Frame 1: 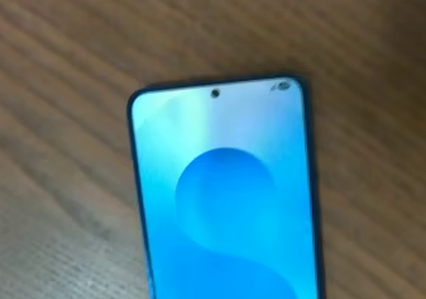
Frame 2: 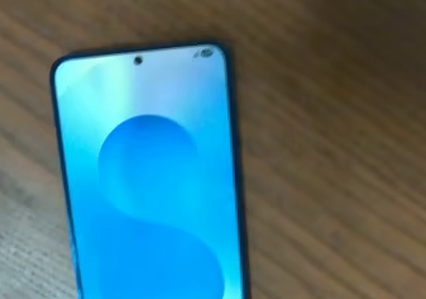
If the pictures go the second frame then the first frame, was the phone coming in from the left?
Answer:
yes
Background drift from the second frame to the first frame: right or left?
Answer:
right
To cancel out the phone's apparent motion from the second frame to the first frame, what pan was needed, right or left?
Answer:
right
